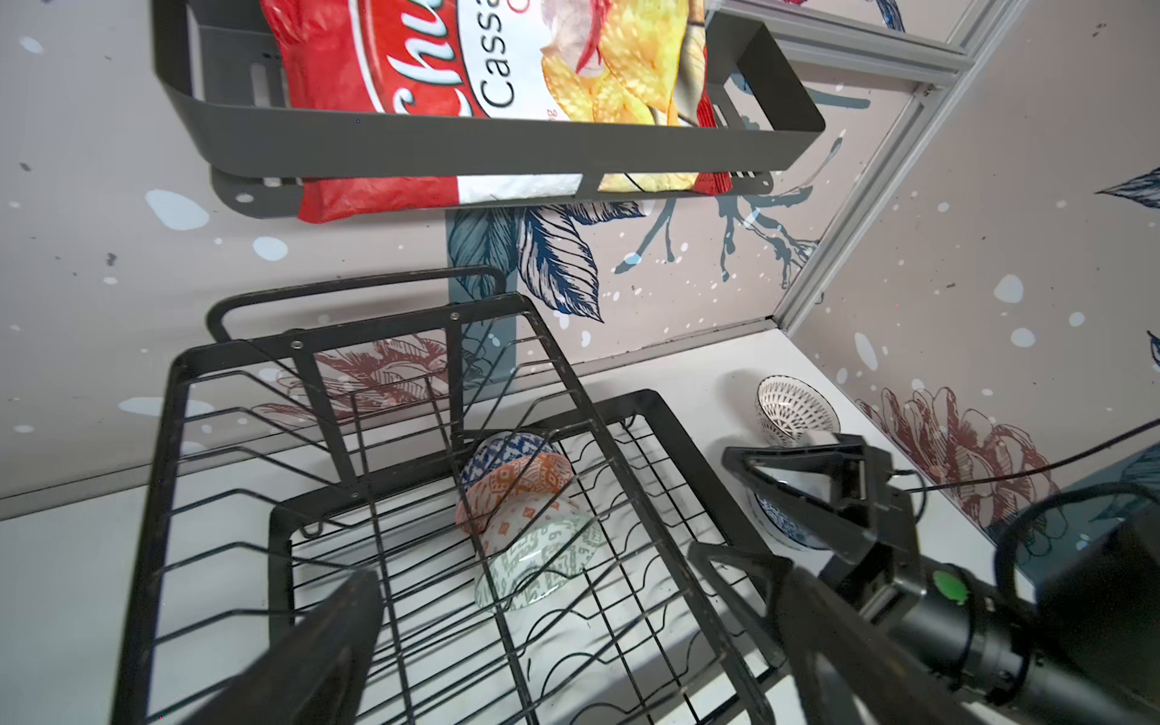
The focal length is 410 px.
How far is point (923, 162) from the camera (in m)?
0.595
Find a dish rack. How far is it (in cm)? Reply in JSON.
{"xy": [457, 675], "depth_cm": 34.6}
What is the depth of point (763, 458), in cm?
24.2
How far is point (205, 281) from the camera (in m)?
0.353
